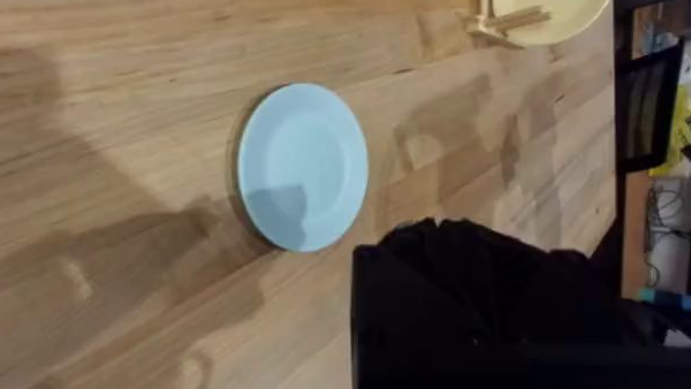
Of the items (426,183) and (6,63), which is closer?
(6,63)

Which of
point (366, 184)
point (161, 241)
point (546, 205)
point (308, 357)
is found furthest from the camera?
point (546, 205)

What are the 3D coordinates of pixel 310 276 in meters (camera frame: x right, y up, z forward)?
(-0.025, -0.060, 0.303)

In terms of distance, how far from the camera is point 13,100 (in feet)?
0.580

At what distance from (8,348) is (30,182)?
0.072 meters

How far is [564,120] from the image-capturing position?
2.239ft

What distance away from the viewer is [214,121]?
0.799 ft

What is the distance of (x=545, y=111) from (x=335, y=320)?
18.64 inches

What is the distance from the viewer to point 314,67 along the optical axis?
297 mm

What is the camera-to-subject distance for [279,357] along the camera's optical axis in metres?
0.286

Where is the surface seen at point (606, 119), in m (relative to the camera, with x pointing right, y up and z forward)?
(0.536, 0.155, 0.870)

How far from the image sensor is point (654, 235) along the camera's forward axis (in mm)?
2189

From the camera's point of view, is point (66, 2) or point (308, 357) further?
point (308, 357)

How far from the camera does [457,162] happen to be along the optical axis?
0.448m

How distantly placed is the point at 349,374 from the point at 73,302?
0.218 meters

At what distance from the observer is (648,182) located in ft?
6.982

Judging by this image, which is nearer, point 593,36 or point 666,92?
point 593,36

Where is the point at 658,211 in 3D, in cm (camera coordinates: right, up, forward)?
(158.2, -8.5, 213.7)

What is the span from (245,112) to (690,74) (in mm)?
2583

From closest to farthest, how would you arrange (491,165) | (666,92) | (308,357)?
(308,357) < (491,165) < (666,92)

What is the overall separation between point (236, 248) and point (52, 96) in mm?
123

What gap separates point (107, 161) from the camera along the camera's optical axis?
204 mm

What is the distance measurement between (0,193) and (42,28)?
7.4cm
